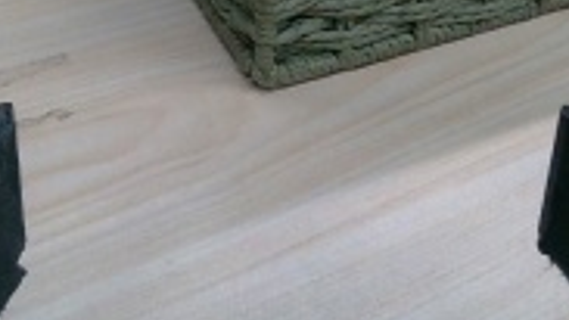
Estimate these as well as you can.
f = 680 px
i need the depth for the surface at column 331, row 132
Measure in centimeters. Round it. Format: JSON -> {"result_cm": 22}
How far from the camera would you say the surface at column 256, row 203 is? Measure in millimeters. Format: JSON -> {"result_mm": 201}
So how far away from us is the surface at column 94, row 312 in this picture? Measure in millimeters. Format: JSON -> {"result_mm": 175}
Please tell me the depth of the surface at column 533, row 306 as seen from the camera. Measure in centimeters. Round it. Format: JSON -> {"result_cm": 19}
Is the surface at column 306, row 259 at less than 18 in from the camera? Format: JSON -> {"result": true}
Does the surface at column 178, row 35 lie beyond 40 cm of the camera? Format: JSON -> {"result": false}
